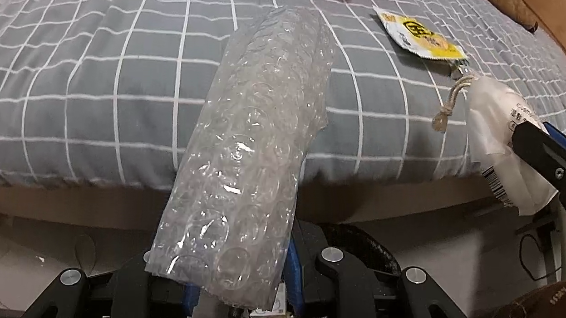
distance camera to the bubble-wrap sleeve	84 millimetres
